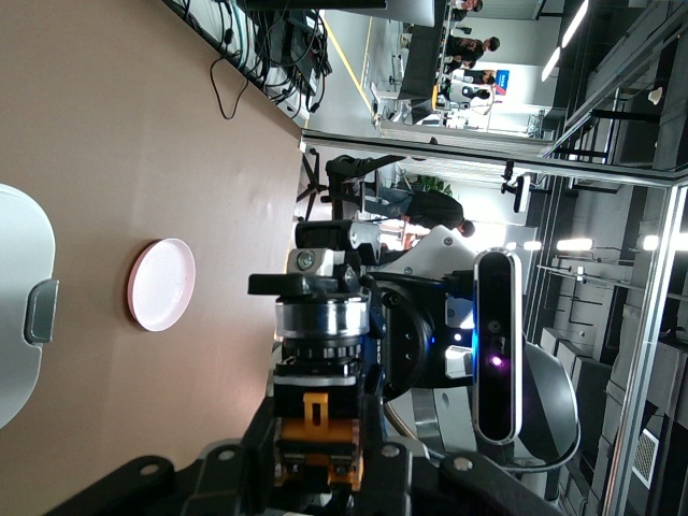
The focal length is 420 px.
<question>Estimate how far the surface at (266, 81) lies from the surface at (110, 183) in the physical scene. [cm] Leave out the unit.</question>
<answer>58.9</answer>
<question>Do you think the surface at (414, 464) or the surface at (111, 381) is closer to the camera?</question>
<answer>surface at (414, 464)</answer>
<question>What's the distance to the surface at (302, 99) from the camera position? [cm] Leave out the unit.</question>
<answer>131.2</answer>
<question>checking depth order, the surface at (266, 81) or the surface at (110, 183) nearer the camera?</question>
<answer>surface at (110, 183)</answer>
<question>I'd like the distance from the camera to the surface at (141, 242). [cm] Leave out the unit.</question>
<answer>75.4</answer>
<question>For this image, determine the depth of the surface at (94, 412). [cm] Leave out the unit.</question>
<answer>70.9</answer>
